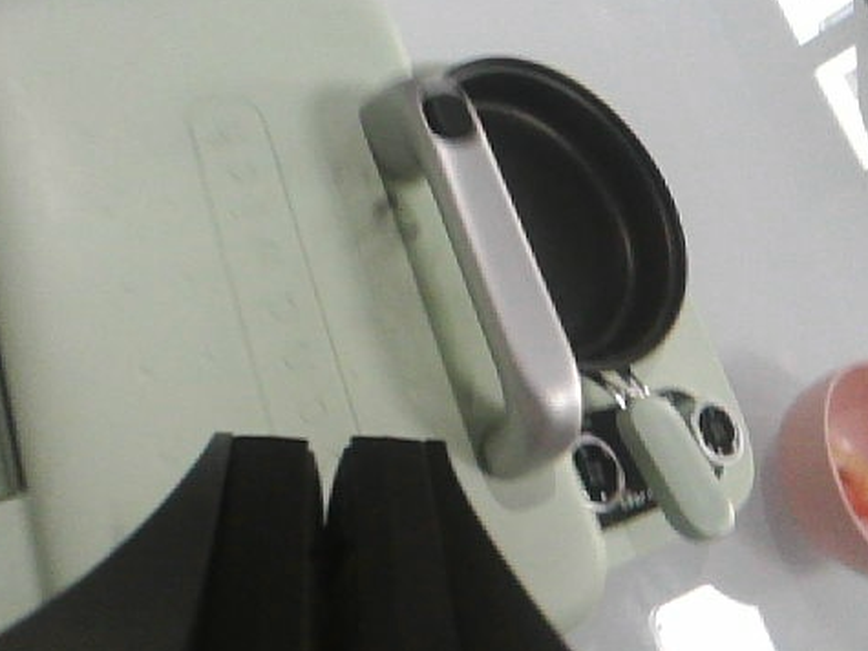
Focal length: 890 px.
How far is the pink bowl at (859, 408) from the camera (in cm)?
50.5
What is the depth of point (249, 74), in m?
0.319
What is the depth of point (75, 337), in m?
0.269
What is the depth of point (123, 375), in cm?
26.8
